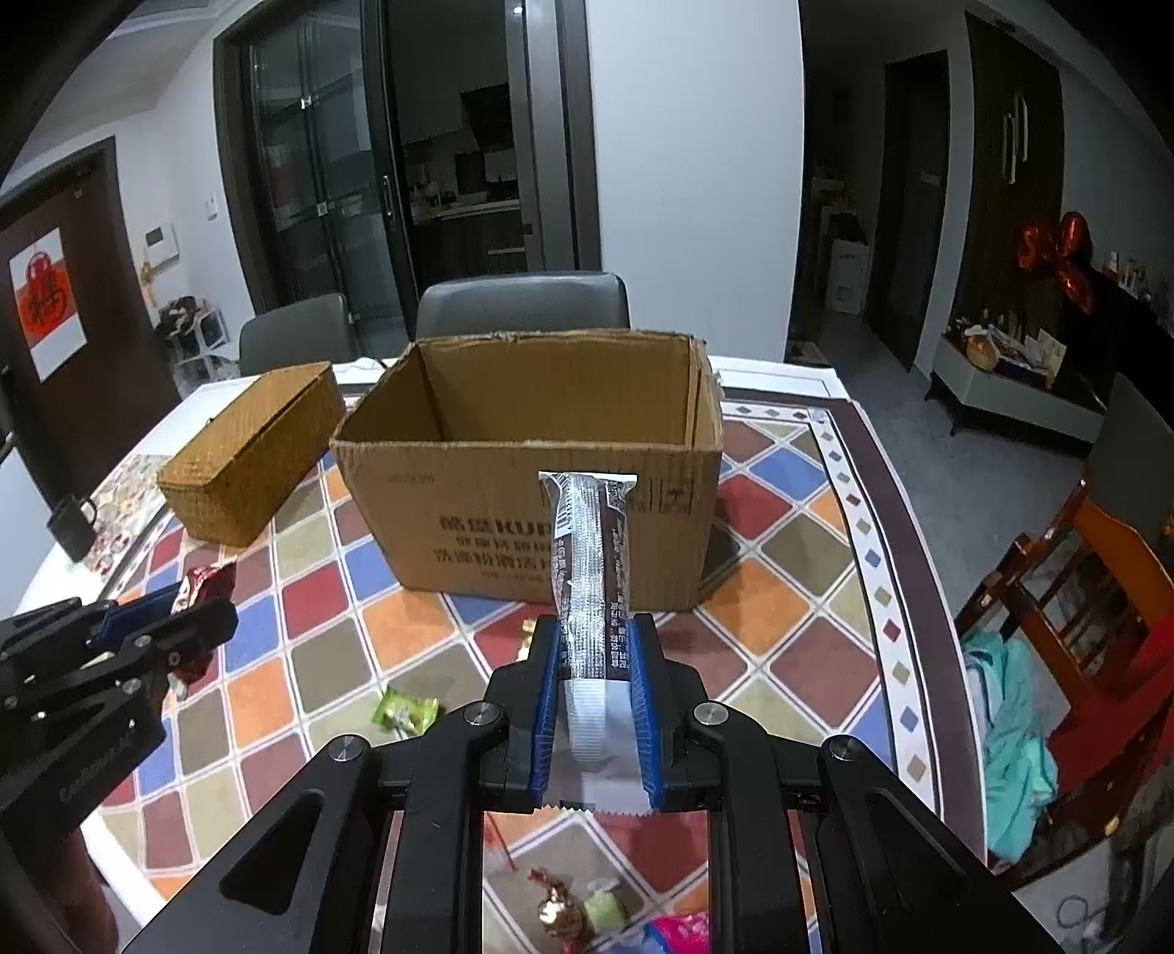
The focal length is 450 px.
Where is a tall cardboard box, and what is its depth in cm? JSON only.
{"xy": [442, 455], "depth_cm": 23.5}
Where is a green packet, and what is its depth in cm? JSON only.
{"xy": [405, 713], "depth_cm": 25.5}
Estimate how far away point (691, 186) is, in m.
1.024
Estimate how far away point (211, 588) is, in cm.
12.5
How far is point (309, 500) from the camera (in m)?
0.442
